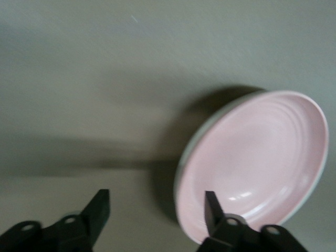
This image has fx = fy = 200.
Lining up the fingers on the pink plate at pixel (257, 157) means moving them 0.109 m to the right and 0.024 m up.
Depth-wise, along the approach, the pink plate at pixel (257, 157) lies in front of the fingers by 0.067 m.
